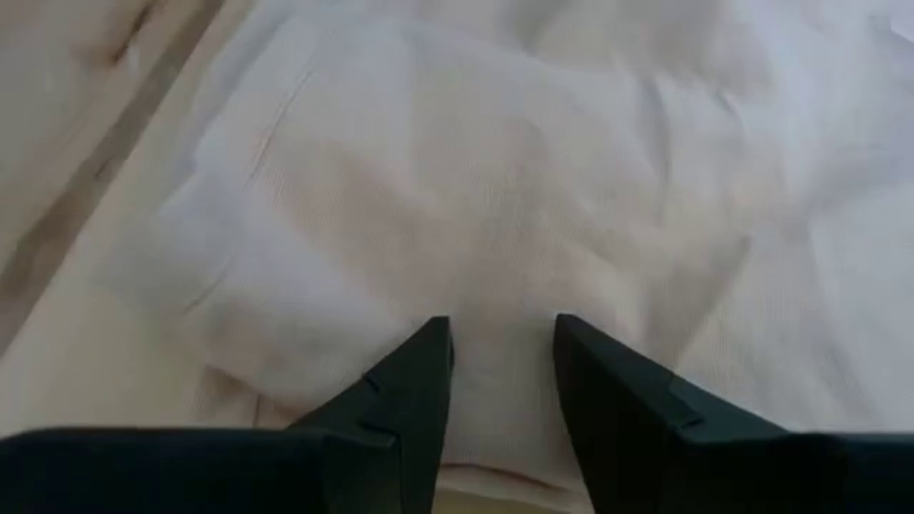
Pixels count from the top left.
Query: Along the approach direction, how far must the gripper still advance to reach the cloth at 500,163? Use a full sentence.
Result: The forward distance from the fingertips along the approach axis to the cloth at 500,163 is 36 mm.
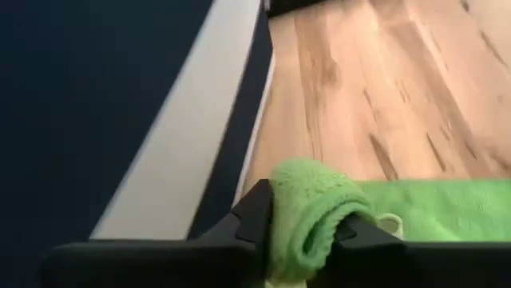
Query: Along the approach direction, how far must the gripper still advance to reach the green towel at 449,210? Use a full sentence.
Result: The forward distance from the fingertips along the approach axis to the green towel at 449,210 is 66 mm.
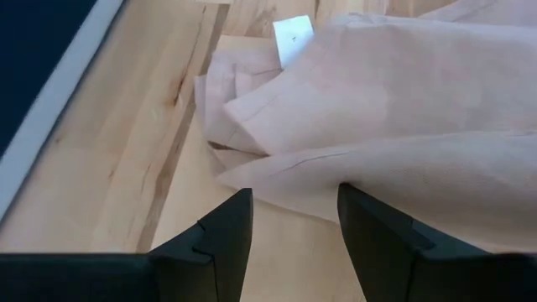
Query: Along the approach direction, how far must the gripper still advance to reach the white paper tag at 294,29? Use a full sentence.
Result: The forward distance from the fingertips along the approach axis to the white paper tag at 294,29 is 108 mm.
